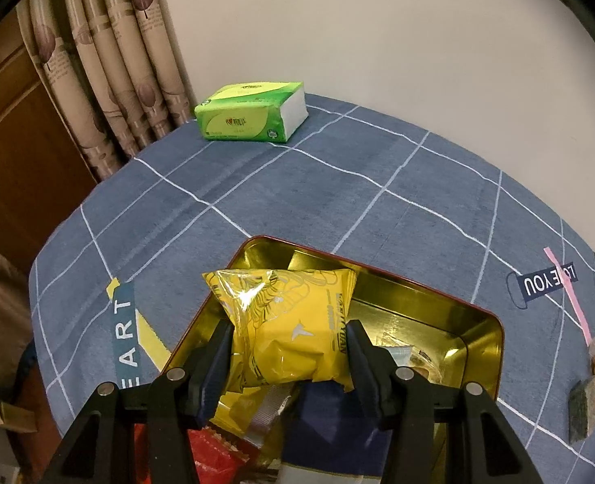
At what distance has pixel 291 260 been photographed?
0.521 ft

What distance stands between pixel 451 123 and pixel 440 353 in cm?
31.5

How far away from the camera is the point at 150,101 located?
0.58m

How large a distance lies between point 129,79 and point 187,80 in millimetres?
196

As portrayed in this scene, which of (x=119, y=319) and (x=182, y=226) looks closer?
(x=119, y=319)

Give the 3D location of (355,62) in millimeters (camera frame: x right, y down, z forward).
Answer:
(94, -291, 321)

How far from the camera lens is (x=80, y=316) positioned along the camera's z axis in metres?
0.18

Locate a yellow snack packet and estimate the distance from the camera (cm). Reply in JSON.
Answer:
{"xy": [291, 327], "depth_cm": 10.4}

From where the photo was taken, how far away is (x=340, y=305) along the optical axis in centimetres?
11.9

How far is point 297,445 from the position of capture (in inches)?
3.63

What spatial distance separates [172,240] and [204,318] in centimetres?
12.4

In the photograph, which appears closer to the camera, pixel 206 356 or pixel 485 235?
pixel 206 356

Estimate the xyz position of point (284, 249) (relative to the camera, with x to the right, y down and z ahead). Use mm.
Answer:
(-8, 5, 154)

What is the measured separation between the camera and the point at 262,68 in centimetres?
44.5

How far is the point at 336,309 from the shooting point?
0.12 meters

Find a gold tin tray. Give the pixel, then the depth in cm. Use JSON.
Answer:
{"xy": [490, 335], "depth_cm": 11.2}

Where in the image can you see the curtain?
(100, 66)

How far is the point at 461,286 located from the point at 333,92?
37.7cm

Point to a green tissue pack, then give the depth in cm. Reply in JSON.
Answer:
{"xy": [250, 111], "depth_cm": 27.8}

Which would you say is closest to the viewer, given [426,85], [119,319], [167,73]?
[119,319]

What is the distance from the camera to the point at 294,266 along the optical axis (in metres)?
0.16

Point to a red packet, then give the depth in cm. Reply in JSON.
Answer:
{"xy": [213, 469], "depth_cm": 8.5}
